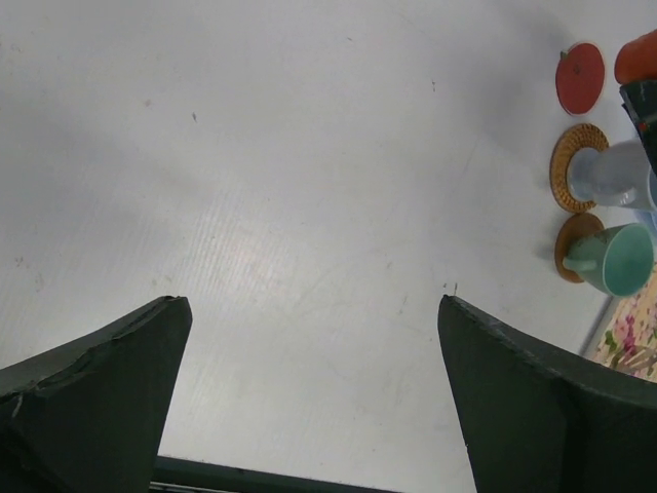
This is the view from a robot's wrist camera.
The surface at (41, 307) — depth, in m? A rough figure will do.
approximately 0.32 m
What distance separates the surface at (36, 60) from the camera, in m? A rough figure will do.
approximately 0.30 m
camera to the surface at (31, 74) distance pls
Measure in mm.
approximately 297 mm
